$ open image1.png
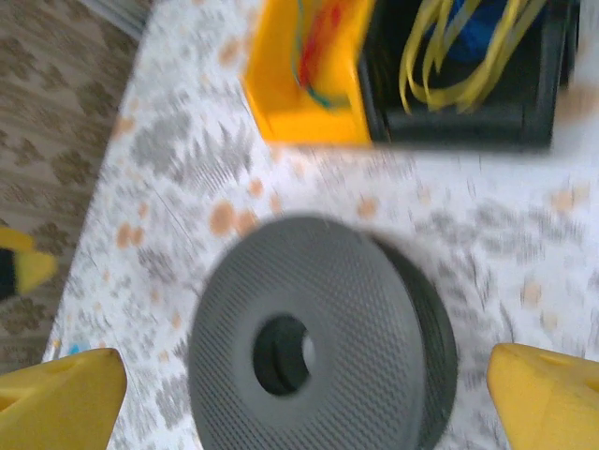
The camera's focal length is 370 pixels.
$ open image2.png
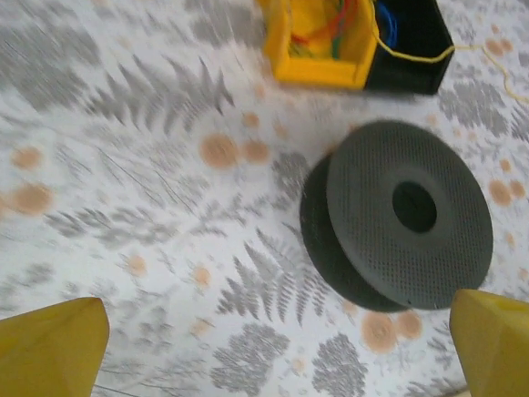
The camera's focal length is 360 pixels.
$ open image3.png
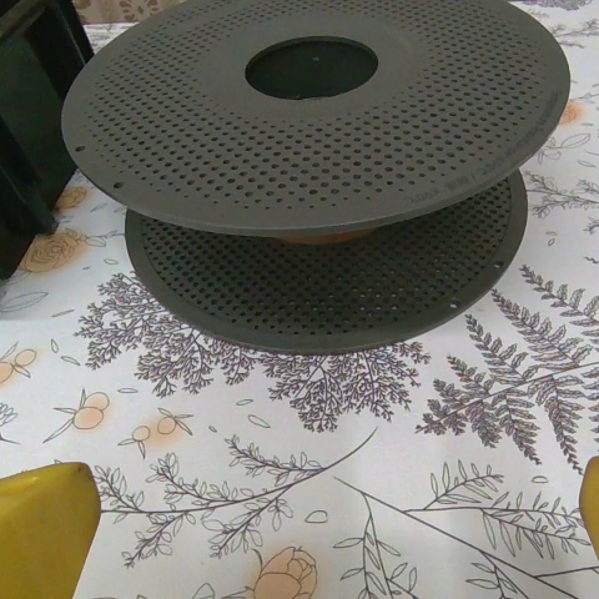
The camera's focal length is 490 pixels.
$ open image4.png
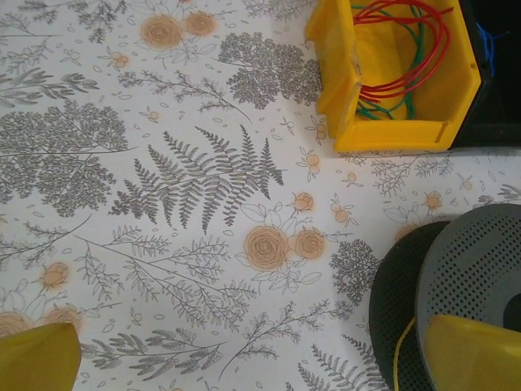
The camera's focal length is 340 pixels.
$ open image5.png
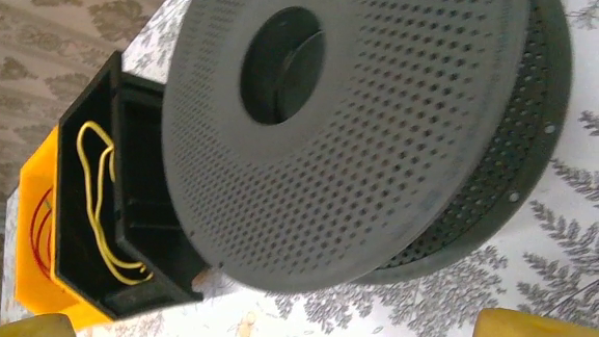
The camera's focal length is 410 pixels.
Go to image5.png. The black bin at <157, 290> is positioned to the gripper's left.
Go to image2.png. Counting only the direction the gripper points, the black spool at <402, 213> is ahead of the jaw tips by 25.4 cm.
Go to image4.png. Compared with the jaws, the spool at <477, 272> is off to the right.
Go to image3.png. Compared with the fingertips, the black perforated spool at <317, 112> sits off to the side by 0.6 cm to the left.
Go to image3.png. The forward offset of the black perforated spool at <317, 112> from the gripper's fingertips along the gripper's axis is 11.6 cm.
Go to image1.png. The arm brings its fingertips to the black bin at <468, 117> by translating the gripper 10.7 cm to the right, 3.5 cm up and 17.1 cm forward.
